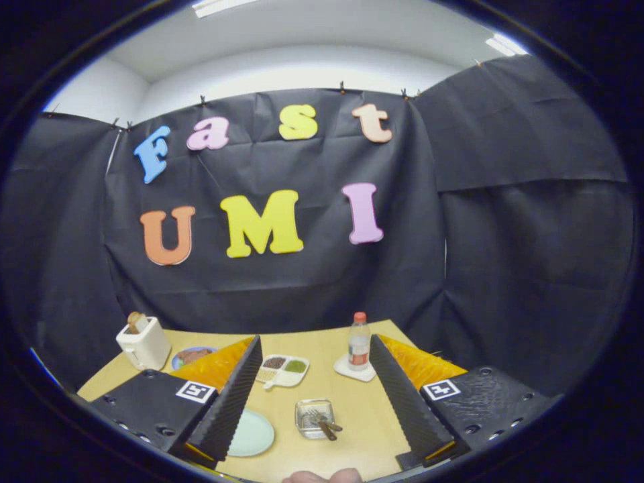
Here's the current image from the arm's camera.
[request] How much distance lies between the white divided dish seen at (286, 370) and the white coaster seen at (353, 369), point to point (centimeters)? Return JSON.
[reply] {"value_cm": 19.7}
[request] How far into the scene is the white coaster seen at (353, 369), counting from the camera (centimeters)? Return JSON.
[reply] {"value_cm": 50.4}
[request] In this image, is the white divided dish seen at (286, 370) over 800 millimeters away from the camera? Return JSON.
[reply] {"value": false}
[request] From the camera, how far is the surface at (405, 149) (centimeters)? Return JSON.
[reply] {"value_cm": 88.5}
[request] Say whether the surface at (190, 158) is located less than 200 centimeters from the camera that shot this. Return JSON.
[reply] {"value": true}
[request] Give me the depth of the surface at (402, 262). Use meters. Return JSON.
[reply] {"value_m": 0.934}
